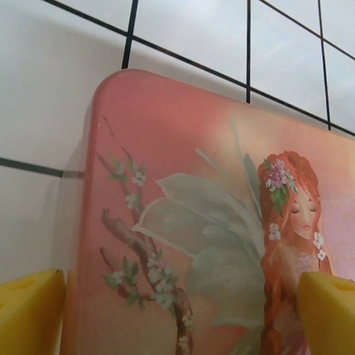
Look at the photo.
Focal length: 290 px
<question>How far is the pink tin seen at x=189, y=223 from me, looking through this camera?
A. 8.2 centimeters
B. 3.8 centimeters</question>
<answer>A. 8.2 centimeters</answer>
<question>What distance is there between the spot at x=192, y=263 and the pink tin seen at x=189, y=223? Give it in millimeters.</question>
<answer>11 millimeters</answer>
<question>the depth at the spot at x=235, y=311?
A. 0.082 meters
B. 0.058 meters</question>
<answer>A. 0.082 meters</answer>
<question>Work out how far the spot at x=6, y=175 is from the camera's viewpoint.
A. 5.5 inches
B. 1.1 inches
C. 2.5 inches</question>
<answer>A. 5.5 inches</answer>
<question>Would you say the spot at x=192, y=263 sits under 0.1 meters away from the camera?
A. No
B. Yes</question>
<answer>B. Yes</answer>
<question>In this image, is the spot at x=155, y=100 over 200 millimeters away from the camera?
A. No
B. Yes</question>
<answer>A. No</answer>
